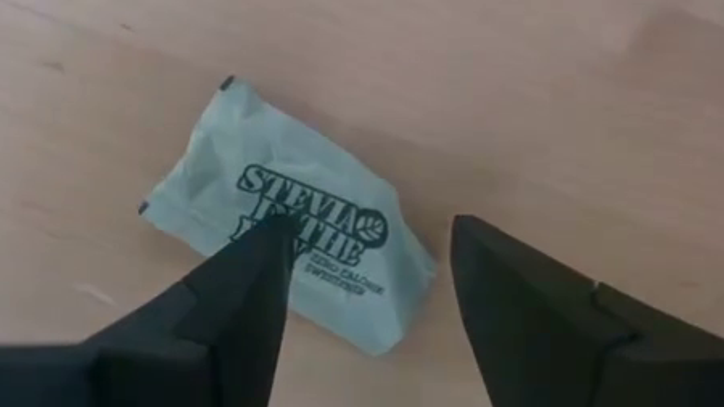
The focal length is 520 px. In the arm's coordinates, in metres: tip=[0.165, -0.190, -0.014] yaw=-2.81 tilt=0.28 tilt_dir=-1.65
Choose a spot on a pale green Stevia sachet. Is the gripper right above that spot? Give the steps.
Pale green Stevia sachet: pixel (314, 176)
Where the gripper would land: (368, 250)
Offset right in the picture ≈ -0.013 m
Offset up in the picture ≈ 0.017 m
Picture right, in the arm's axes = (cos(yaw), sin(yaw)) = (cos(-2.81), sin(-2.81)) = (-0.946, -0.326)
Picture up, in the arm's axes = (-sin(yaw), cos(yaw)) = (0.326, -0.946)
Move = offset right × picture right + offset up × picture up = -0.013 × (-0.946, -0.326) + 0.017 × (0.326, -0.946) = (0.018, -0.012) m
Target = tip + move = (0.165, -0.190) + (0.018, -0.012) = (0.183, -0.202) m
Distance to move = √(0.018² + (-0.012)²) = 0.022 m
Lined up (within 0.02 m)? 0.022 ≥ 0.02, so no
